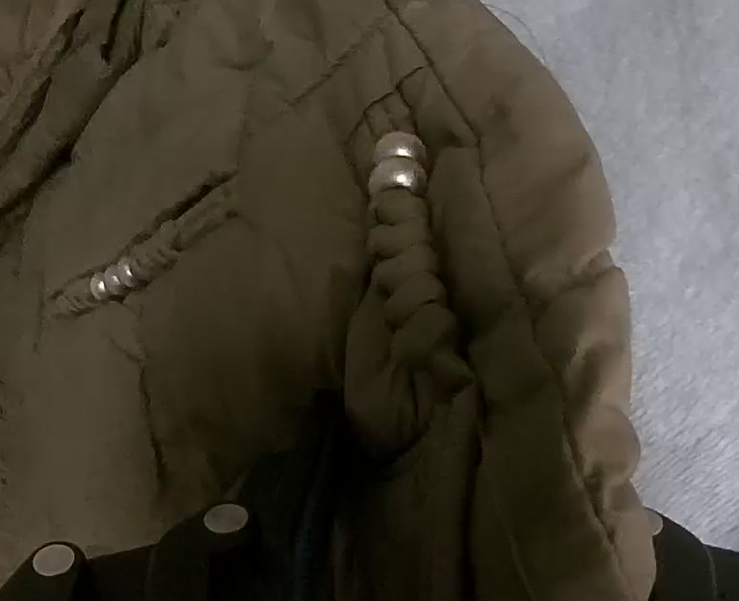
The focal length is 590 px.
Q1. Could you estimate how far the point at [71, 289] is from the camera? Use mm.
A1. Around 216 millimeters

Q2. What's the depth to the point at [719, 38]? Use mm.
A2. Around 115 millimeters

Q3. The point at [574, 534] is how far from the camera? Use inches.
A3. Around 2.7 inches

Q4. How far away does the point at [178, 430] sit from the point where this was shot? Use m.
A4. Around 0.150 meters

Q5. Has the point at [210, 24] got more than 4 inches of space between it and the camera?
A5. Yes

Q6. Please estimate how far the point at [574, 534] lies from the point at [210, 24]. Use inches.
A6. Around 8.2 inches

